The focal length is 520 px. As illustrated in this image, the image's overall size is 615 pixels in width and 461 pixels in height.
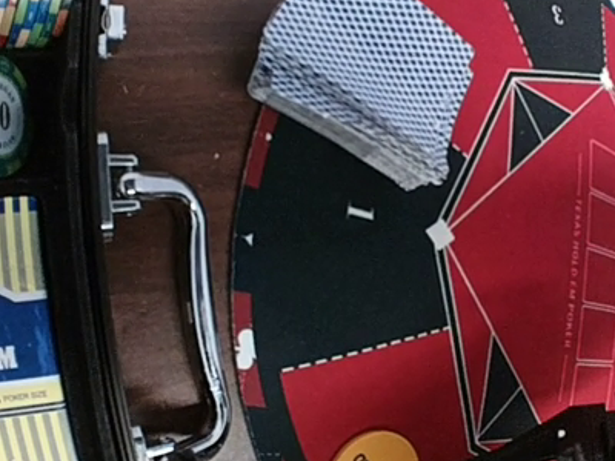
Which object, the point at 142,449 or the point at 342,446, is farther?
the point at 342,446

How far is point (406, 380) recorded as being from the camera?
228 millimetres

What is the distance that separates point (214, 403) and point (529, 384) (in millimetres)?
178

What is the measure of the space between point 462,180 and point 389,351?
93mm

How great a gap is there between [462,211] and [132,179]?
0.160 metres

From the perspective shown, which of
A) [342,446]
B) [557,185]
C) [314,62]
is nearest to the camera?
[314,62]

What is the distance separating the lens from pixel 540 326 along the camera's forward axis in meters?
0.269

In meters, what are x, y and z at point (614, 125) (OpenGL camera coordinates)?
(0.219, 0.077, -0.321)

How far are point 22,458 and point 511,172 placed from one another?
263 millimetres

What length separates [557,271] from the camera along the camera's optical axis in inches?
10.98

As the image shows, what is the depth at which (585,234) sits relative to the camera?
0.962ft

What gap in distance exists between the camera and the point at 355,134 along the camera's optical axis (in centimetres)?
19.6

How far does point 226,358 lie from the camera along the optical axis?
195 millimetres

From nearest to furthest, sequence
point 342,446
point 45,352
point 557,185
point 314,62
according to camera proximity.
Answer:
point 45,352 < point 314,62 < point 342,446 < point 557,185

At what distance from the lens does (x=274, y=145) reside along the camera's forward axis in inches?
8.24

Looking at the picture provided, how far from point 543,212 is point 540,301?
0.052 metres

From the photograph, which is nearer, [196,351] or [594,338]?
[196,351]

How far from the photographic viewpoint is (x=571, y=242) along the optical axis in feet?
0.940

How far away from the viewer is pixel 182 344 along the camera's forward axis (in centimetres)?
19.0

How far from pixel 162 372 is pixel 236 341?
0.031 metres

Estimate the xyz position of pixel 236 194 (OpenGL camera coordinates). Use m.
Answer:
(-0.028, 0.014, -0.204)

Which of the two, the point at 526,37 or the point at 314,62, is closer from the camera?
the point at 314,62

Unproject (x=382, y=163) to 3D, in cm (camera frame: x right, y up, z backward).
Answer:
(3.1, 2.8, -21.2)
